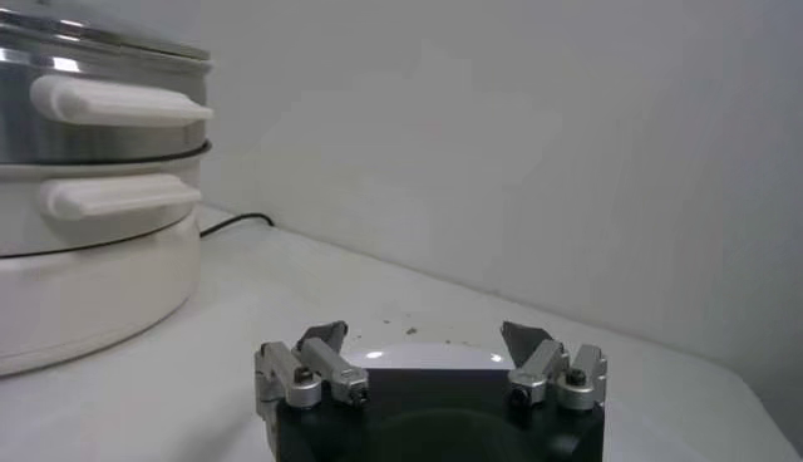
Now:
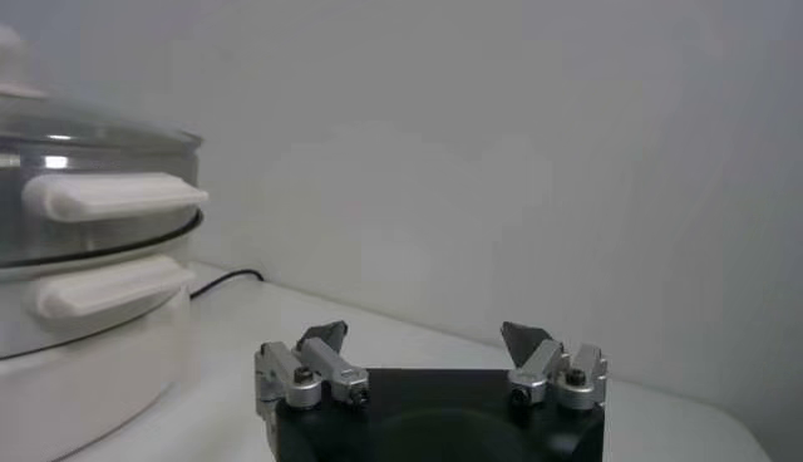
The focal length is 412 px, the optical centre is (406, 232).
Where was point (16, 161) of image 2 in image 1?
[24, 58]
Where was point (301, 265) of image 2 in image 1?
[310, 211]
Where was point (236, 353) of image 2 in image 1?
[243, 286]
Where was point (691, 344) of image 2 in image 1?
[697, 300]
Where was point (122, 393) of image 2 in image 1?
[131, 306]
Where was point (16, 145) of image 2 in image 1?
[24, 41]
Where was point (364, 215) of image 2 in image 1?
[373, 162]
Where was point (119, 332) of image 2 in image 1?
[128, 245]
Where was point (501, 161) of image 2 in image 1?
[514, 108]
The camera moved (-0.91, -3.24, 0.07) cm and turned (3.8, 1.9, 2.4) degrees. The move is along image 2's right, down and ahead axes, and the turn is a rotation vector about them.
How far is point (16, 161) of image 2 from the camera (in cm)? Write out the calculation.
Match in image 1: (24, 58)
Lens distortion: small
With the camera's turn undone = (24, 58) rotated by (-3.8, -1.9, -2.4) degrees = (1, 101)
Parallax in y = 101 - 161 = -60 px
Pixels from centre = 101 - 232 = -131 px
Depth = (focal length · move down - pixels from centre · move ahead) / parallax = (412 · (-3.24) - (-131) · 0.07) / (-60) = (-1334.88 - (-9.17)) / (-60) = -1325.71 / (-60) = 22.1 cm
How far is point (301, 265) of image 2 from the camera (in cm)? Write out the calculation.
Match in image 1: (310, 211)
Lens distortion: small
With the camera's turn undone = (310, 211) rotated by (-3.8, -1.9, -2.4) degrees = (295, 243)
Parallax in y = 243 - 265 = -22 px
Pixels from centre = 243 - 232 = 11 px
Depth = (focal length · move down - pixels from centre · move ahead) / parallax = (412 · (-3.24) - 11 · 0.07) / (-22) = (-1334.88 - 0.77) / (-22) = -1335.65 / (-22) = 60.7 cm
